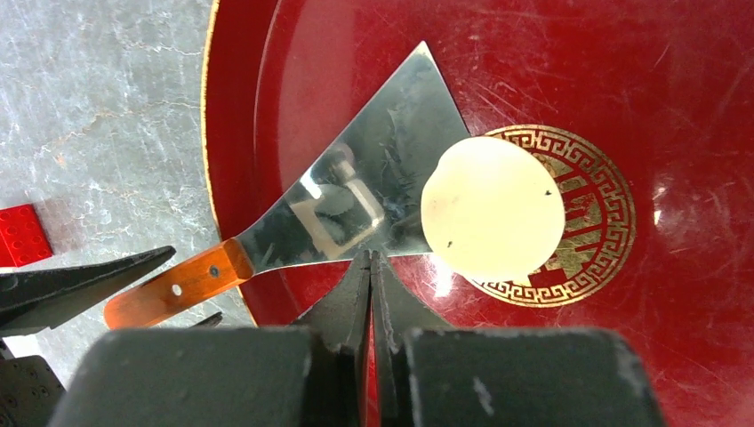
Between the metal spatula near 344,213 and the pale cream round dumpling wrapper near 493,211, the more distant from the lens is the metal spatula.
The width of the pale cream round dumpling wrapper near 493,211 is 5cm.
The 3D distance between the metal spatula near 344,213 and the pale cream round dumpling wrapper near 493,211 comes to 7cm.
